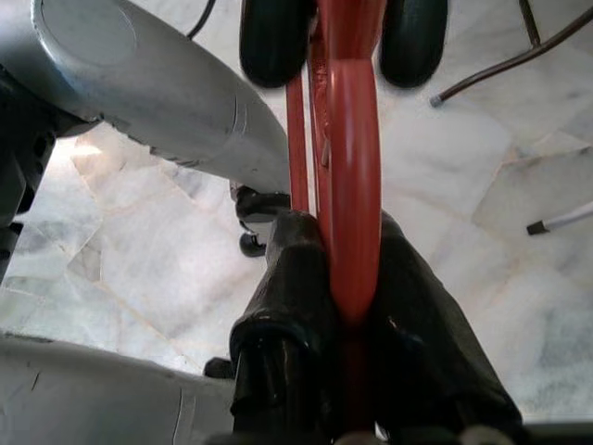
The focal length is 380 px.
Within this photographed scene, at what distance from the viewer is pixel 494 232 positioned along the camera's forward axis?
2.649ft

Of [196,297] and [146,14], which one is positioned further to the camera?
[196,297]

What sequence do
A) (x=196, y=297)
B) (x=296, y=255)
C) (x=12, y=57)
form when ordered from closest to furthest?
(x=296, y=255) → (x=12, y=57) → (x=196, y=297)

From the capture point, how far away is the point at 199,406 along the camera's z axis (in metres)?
0.242

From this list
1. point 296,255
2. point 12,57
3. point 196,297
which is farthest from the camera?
point 196,297

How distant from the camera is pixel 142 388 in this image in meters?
0.215

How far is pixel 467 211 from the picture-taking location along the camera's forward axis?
2.723ft

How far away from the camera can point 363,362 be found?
6.1 centimetres

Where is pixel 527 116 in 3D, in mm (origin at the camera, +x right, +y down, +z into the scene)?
(562, -243, 905)

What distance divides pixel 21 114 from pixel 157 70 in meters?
0.085

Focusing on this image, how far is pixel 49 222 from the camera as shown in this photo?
3.141ft

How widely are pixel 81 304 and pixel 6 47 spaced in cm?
79.7

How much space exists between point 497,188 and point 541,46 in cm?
29.8

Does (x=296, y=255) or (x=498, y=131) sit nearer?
(x=296, y=255)

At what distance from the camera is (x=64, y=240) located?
933 mm

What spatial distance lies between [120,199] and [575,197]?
1.082 meters

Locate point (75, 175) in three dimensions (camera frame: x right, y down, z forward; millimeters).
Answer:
(-603, -109, 1001)

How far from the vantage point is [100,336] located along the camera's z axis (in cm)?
83.1

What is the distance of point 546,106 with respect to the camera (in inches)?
35.87

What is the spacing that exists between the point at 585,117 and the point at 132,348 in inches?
46.50

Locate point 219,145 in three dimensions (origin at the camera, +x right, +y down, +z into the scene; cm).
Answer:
(-6.3, -5.7, 30.0)

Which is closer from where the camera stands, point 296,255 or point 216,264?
point 296,255
